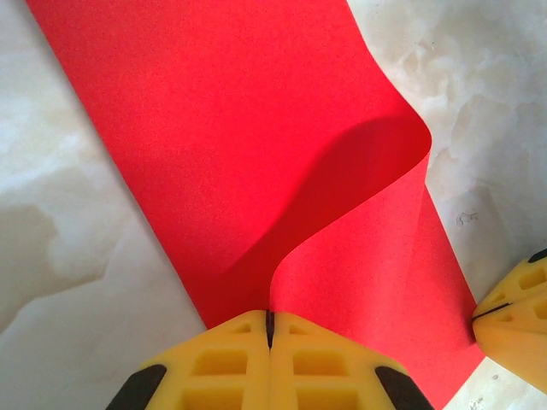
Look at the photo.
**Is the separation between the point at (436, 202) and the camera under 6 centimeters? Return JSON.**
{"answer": false}

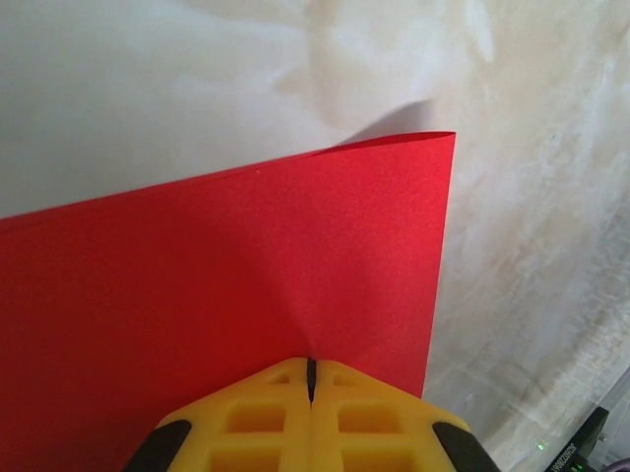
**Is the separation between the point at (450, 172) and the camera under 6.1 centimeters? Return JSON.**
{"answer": false}

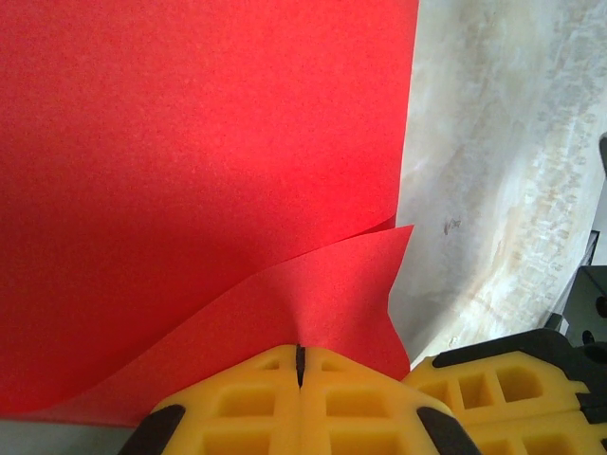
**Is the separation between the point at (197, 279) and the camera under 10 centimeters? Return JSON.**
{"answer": true}

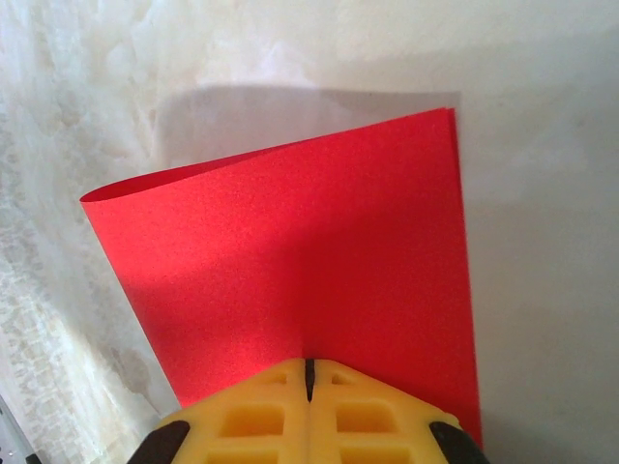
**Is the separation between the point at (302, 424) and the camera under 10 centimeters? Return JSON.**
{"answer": true}

